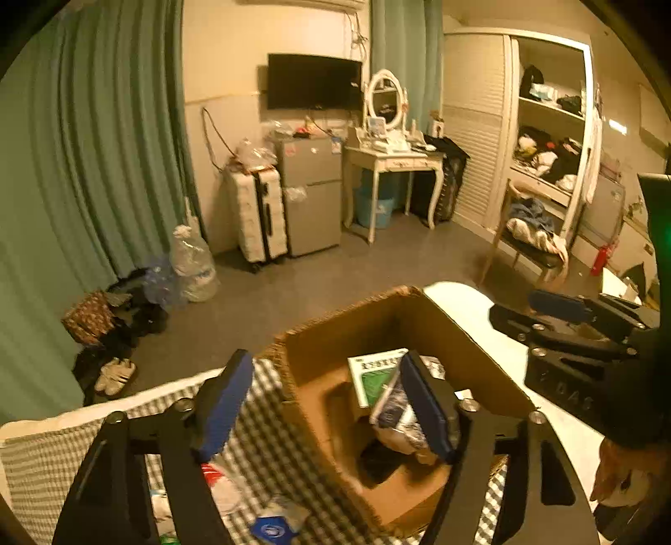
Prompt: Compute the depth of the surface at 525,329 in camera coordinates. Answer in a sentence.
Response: The camera is separated from the surface at 525,329 by 11.7 cm.

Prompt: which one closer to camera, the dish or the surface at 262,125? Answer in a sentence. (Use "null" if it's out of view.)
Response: null

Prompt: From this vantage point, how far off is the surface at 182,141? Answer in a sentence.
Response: The surface at 182,141 is at a depth of 128.7 cm.

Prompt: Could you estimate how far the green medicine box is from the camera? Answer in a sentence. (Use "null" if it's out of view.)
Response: Relative to the camera, the green medicine box sits at a depth of 33.1 cm.

